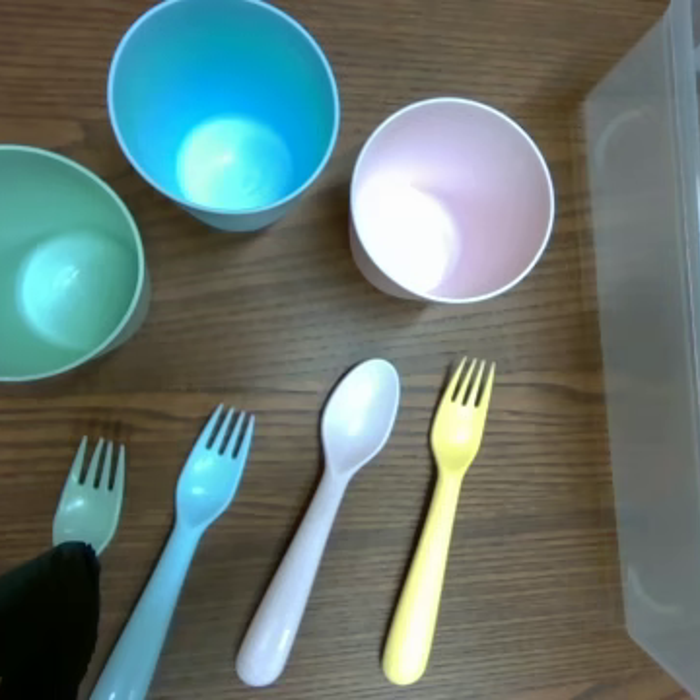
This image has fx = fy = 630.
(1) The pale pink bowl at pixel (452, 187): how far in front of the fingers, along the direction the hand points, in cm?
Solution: 22.3
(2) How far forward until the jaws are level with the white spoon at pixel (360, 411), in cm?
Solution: 18.3
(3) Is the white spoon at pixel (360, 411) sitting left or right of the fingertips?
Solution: left
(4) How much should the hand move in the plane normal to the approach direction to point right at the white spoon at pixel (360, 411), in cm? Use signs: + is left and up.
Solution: (2.4, -8.3)
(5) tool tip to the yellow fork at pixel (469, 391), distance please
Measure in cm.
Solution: 22.4
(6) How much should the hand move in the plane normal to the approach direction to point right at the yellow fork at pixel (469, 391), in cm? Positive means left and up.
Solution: (-2.8, -8.5)
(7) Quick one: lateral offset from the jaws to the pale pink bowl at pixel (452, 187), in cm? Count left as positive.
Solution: -1.8
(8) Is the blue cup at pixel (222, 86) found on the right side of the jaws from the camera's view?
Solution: nope
